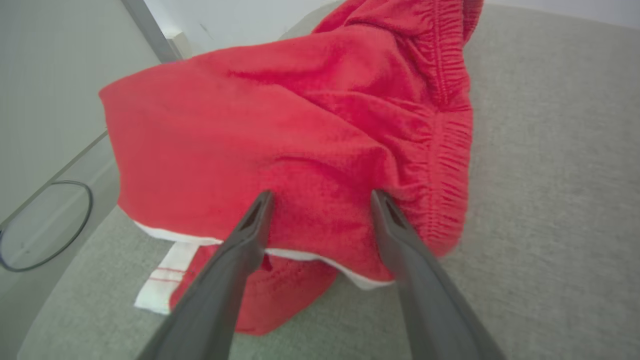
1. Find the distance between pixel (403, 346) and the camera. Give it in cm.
8.7
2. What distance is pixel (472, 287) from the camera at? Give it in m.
0.094
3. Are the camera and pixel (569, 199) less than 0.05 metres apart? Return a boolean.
False
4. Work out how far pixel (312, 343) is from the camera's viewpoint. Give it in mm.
92
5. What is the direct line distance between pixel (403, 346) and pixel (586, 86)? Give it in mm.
208
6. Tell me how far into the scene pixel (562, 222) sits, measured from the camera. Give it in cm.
10.3
